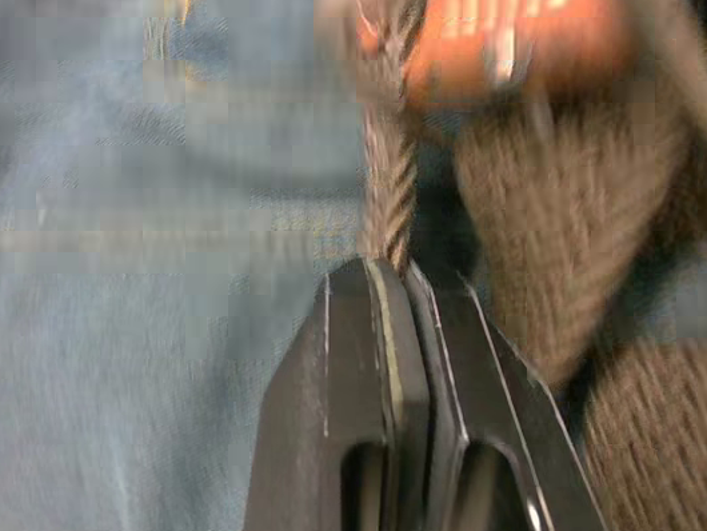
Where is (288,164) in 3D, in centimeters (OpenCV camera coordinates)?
(-1.8, -2.8, 14.4)

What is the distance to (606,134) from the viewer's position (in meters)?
0.07

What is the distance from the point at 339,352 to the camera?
64mm

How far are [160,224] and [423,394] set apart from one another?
0.12m

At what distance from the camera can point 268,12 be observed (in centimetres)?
15.9

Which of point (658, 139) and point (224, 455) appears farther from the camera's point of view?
point (224, 455)

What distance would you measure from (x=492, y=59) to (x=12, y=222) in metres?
0.19

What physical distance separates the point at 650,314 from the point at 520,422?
4.3cm

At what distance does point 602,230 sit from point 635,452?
0.04 m

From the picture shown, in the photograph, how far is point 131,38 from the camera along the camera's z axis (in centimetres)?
18.7

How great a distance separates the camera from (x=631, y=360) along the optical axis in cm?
8.7

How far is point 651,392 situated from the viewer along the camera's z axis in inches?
3.34

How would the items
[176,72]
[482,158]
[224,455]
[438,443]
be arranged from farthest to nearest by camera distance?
1. [176,72]
2. [224,455]
3. [482,158]
4. [438,443]

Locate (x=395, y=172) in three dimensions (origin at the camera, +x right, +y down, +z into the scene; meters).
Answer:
(0.007, -0.015, 0.085)

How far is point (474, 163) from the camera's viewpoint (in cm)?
8.8

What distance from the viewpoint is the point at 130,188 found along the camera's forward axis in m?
0.17

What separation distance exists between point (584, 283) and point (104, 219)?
0.15 m

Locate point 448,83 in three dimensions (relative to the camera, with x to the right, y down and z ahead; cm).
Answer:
(1.4, -2.7, 7.6)

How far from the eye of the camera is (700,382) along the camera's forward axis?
82 millimetres

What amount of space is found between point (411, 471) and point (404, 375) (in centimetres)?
1.2

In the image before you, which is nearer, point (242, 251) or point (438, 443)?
point (438, 443)

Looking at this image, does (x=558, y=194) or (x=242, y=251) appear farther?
(x=242, y=251)

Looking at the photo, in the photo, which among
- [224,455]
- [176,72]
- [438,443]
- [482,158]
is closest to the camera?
[438,443]
